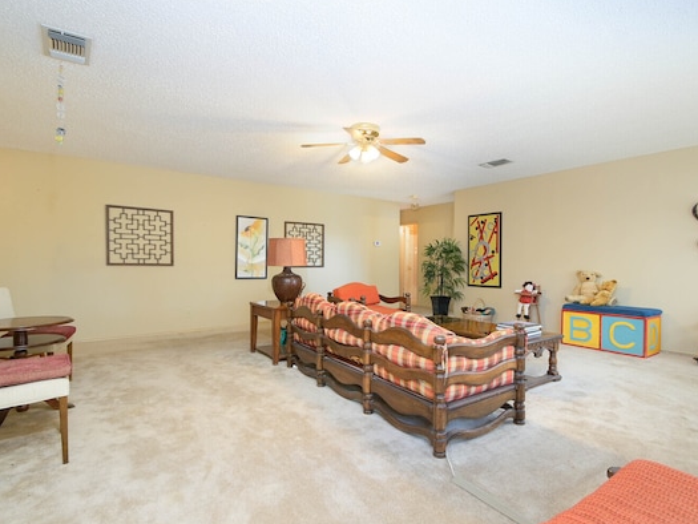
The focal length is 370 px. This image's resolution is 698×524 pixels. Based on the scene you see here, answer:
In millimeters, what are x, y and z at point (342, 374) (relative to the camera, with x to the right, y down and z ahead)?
(-50, 934, 3049)

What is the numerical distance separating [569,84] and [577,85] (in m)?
0.08

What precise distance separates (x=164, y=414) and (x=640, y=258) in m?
5.73

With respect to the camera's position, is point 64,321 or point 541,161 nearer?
point 64,321

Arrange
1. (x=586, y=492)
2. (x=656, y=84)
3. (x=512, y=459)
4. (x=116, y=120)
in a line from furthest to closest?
(x=116, y=120) > (x=656, y=84) > (x=512, y=459) > (x=586, y=492)

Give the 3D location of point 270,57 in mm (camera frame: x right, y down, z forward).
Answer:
(-538, -1410, 2573)

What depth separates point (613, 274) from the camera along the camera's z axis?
5.00 m

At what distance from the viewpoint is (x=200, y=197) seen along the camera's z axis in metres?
5.98

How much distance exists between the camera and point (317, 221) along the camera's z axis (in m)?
7.20

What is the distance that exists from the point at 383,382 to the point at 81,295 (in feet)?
15.2

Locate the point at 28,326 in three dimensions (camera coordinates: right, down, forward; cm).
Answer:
(-235, 48, 278)

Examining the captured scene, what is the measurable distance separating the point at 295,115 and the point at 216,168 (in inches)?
98.4

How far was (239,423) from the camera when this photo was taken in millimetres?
2625

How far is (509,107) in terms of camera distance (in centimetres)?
328

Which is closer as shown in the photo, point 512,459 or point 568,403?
point 512,459

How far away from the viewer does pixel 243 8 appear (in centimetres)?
209

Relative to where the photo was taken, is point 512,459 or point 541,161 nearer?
point 512,459

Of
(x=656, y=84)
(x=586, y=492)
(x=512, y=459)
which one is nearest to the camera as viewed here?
(x=586, y=492)

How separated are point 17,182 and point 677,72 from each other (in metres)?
6.93

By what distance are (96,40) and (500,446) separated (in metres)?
3.62

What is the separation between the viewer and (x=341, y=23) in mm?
2189

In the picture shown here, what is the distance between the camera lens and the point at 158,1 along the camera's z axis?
206 cm

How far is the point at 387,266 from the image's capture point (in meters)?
8.23
